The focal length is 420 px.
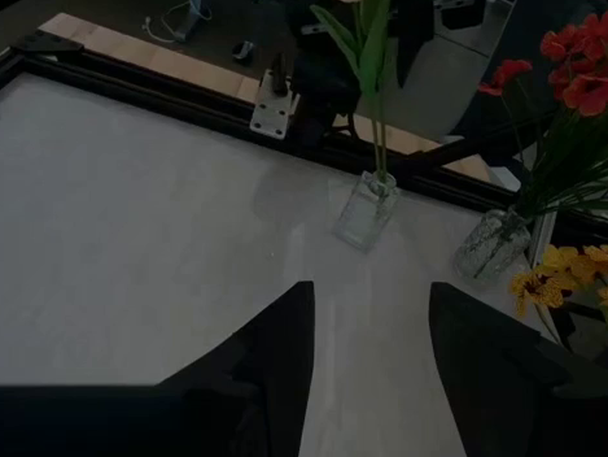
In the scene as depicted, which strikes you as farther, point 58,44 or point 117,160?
point 58,44

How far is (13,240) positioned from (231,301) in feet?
0.649

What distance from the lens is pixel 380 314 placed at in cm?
46.0

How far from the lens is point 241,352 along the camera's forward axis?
2.71 inches

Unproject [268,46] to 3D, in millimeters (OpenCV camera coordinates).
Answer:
(-230, -1222, 2841)

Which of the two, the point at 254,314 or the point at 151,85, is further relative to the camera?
the point at 151,85

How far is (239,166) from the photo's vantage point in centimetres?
55.8

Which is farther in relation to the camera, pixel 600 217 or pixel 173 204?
pixel 600 217

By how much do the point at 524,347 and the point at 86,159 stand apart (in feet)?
1.672

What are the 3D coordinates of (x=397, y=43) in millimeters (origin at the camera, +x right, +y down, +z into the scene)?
(90, -177, 396)

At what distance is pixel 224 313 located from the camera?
405 millimetres

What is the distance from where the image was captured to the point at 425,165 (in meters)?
0.608

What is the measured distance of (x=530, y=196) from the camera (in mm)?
448

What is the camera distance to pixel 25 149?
46.6 centimetres

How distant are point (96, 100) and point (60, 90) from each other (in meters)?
0.042

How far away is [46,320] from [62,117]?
0.273 metres

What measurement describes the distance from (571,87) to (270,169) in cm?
36.6

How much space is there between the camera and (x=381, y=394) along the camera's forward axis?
0.394m

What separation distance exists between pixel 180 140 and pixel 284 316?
1.681ft

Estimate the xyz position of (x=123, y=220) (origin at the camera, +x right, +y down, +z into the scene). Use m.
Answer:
(-0.183, -0.009, 0.444)

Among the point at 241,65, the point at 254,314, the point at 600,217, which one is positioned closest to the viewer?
the point at 254,314

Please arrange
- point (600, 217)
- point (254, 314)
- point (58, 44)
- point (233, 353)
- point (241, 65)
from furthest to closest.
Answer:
point (241, 65) → point (600, 217) → point (58, 44) → point (254, 314) → point (233, 353)

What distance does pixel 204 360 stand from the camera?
67 mm
